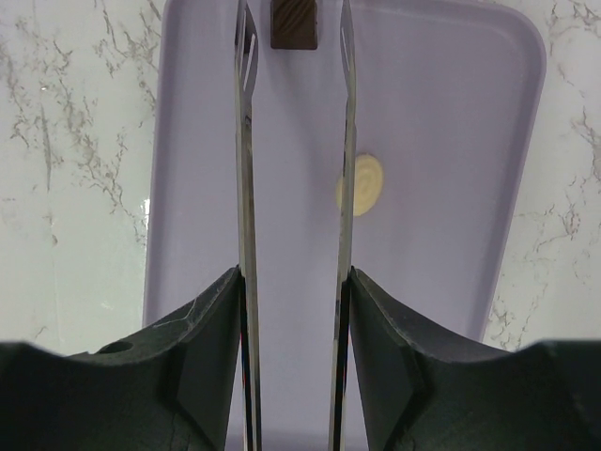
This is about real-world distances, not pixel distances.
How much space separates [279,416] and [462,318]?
0.145 m

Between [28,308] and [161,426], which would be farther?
[28,308]

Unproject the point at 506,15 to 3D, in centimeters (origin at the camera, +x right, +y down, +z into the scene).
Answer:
(12.3, -12.4, 21.4)

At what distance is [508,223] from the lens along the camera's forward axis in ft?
0.779

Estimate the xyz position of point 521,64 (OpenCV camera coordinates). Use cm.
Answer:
(13.5, -9.8, 22.0)

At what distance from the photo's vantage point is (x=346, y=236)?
0.236 meters

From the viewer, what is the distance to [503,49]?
0.218 meters

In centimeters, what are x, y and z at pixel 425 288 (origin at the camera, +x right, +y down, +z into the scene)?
(8.5, 4.2, 24.5)

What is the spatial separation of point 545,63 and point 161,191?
0.245m

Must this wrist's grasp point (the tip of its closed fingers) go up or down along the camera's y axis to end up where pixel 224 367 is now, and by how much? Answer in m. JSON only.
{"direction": "down", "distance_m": 0.021}

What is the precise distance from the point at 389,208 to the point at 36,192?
0.221 m

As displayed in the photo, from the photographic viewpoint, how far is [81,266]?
0.236m

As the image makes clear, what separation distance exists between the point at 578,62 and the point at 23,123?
1.119ft

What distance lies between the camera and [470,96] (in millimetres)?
223

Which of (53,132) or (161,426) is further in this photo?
(53,132)

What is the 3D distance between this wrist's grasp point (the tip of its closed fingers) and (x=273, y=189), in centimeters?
9.3

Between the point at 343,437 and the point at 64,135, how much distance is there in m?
0.273

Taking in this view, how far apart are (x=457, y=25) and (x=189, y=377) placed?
0.774ft

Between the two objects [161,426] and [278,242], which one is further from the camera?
[278,242]

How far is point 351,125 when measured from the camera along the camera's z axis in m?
0.224

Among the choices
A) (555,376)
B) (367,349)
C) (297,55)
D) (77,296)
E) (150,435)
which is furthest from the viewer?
(77,296)

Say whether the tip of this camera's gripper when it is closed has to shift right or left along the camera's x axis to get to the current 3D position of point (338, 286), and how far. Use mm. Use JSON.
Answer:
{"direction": "right", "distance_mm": 27}

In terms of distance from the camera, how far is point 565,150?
0.770 feet

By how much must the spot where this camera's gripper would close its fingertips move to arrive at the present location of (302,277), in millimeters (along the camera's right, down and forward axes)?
(5, 13, 92)

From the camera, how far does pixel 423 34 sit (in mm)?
215

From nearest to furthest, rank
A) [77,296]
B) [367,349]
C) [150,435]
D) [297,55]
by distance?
[150,435]
[367,349]
[297,55]
[77,296]

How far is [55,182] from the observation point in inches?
8.88
